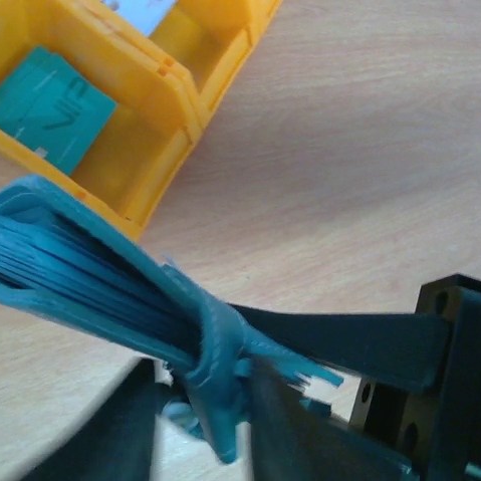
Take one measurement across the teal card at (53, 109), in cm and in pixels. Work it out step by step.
Physical size ≈ 8.2 cm
Edge pixels: (7, 76), (94, 138)
Size in pixels = √((94 - 7)² + (138 - 76)²) = 107 px
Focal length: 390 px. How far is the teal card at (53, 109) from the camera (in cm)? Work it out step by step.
Distance = focal length × physical size / size in pixels = 390 × 8.2 / 107 = 29.9 cm
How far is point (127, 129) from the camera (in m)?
0.357
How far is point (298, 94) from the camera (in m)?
0.431
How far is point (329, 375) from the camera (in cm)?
11.7
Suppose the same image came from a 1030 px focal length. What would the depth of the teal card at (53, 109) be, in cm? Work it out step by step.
Distance = focal length × physical size / size in pixels = 1030 × 8.2 / 107 = 78.9 cm
